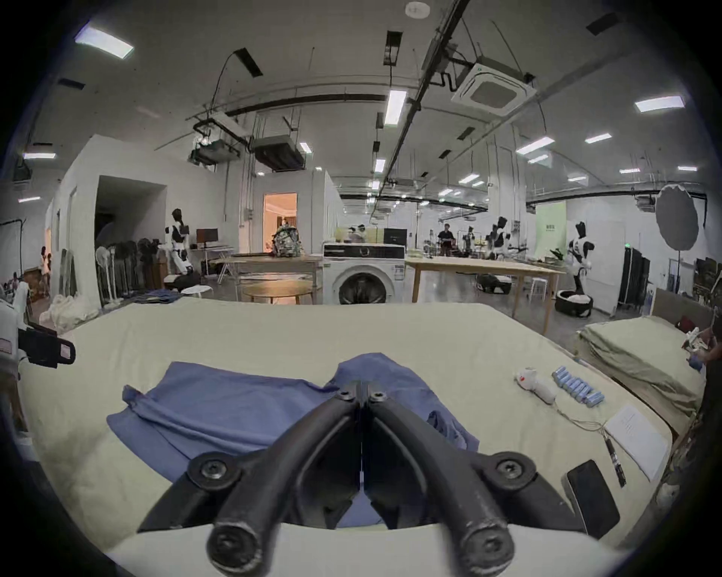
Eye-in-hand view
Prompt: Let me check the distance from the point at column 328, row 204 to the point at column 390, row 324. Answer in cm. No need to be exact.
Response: 670 cm

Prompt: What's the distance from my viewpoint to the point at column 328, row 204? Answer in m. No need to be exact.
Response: The point at column 328, row 204 sits about 6.70 m away.

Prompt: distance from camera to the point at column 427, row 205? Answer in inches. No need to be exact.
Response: Around 313 in.

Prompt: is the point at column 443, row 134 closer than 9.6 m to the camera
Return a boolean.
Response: true

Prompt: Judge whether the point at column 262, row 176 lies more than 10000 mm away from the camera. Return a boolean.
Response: false

